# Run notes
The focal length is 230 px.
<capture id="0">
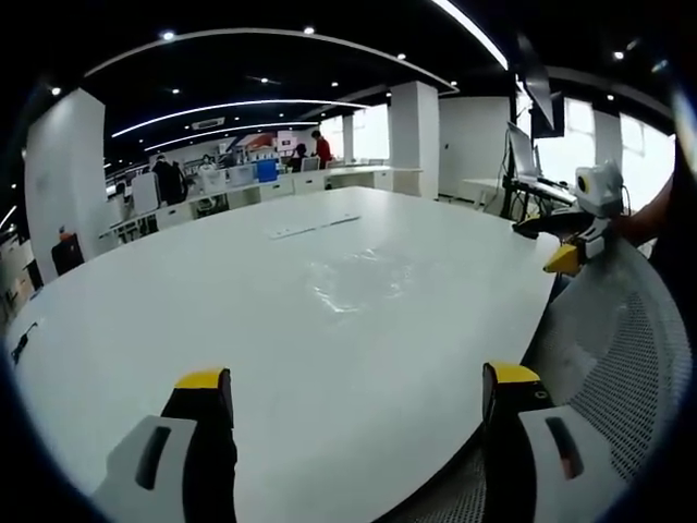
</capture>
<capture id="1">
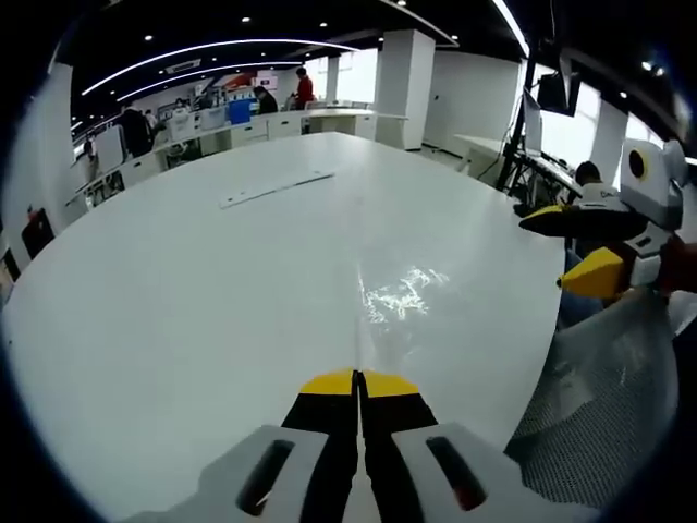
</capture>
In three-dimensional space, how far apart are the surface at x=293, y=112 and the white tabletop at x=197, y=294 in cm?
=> 266.2 cm
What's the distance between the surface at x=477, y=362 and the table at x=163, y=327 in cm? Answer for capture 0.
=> 44.4 cm
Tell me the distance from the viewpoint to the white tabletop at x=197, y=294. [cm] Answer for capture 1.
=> 24.9 cm
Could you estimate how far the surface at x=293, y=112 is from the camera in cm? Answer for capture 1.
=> 218.2 cm
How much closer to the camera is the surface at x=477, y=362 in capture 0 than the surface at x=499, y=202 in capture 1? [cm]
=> 34.7 cm
